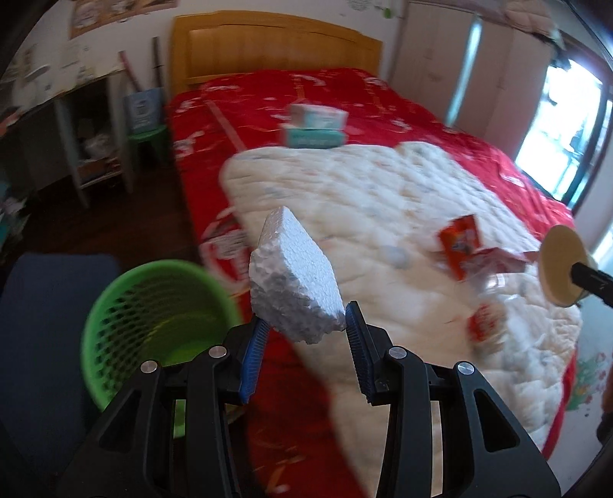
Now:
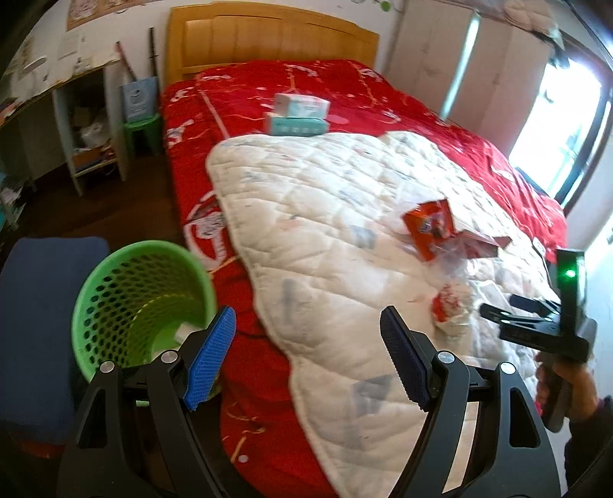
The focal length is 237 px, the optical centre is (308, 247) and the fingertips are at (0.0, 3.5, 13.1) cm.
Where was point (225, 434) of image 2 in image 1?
[259, 464]
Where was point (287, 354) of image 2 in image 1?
[327, 384]
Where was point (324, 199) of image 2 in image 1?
[354, 217]
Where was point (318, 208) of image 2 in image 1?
[351, 227]
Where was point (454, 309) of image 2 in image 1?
[491, 328]
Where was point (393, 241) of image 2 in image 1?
[425, 260]
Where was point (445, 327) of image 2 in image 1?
[483, 346]
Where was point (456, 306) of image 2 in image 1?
[493, 325]
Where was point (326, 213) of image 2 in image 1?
[359, 233]
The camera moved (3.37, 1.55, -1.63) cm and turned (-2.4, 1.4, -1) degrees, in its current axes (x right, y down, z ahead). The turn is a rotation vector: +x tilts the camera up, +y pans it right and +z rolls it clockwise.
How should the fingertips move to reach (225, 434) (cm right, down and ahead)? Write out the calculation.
In image 1: (259, 464)
Lens distortion: too large to triangulate
Depth: about 20.8 cm
Right of the camera: about -10.2 cm
Down from the camera: about 22.9 cm
Offset = (right, down, depth) - fingertips = (-10.2, 22.9, 20.8) - (0.0, 3.5, 13.1) = (-10.2, 19.4, 7.7) cm
Would closing now pinch that exact spot? no
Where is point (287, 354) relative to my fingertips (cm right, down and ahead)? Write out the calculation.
In image 1: (327, 384)
Lens distortion: too large to triangulate
Depth: about 23.6 cm
Right of the camera: about -2.2 cm
Down from the camera: about 11.6 cm
Offset = (right, down, depth) - fingertips = (-2.2, 11.6, 23.6) - (0.0, 3.5, 13.1) = (-2.2, 8.1, 10.5) cm
Would closing now pinch that exact spot? no
